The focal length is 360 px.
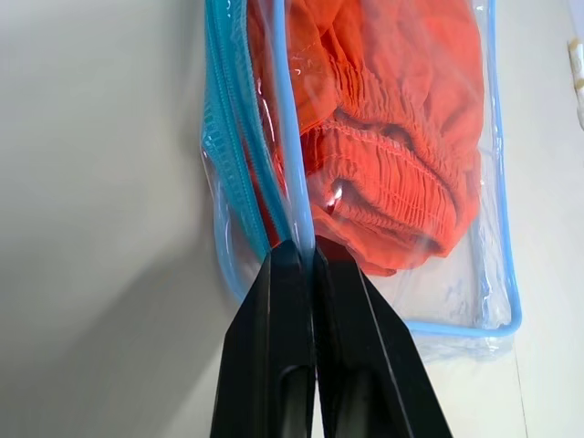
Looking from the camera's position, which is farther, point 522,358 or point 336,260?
point 522,358

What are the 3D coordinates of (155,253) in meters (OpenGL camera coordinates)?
(-0.043, -0.011, -0.117)

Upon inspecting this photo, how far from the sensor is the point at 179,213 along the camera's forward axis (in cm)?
12.4

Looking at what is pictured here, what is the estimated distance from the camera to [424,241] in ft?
0.512

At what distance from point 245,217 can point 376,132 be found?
0.200 ft

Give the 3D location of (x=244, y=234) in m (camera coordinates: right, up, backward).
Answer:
(-0.015, -0.005, -0.124)

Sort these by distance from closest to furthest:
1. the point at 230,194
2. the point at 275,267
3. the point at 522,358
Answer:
the point at 275,267 < the point at 230,194 < the point at 522,358

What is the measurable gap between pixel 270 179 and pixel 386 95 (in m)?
0.070

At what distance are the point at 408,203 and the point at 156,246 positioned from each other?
0.094 m

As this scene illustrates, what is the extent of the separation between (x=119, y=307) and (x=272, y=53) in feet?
0.279

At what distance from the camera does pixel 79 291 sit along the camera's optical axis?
103 mm

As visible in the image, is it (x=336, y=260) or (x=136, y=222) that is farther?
(x=136, y=222)

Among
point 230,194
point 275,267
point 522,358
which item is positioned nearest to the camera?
point 275,267

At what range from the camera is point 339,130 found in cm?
11.9

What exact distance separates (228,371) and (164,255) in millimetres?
68

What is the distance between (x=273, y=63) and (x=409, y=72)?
3.20 inches

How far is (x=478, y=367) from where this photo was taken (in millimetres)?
223

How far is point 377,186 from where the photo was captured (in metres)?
0.128

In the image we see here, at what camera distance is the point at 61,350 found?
0.097 m

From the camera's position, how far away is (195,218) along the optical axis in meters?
0.127

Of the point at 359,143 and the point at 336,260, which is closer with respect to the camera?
the point at 336,260

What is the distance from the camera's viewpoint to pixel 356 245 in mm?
133

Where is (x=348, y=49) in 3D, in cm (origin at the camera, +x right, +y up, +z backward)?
(2.2, 6.0, -12.7)
